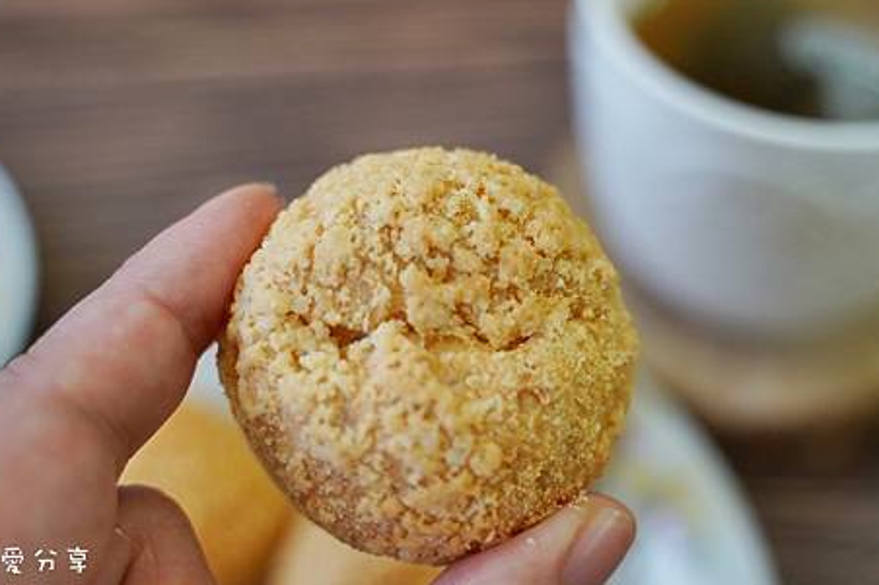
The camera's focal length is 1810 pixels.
camera-to-golden brown pastry at pixel [430, 354] distance (cm) = 21.5
the spot at [45, 173] camera distance (cm) = 37.2
camera range to the blurred pastry in background at pixel [216, 492] (cm) = 30.1
straight-line distance the golden brown pastry at pixel [430, 354] to the blurred pastry in background at pixel [216, 492] (cm) = 9.7
sensor-to-spot at [14, 504] distance (cm) = 20.8
range to the spot at [502, 271] (cm) = 21.9
the spot at [549, 356] camera depth (cm) = 21.7
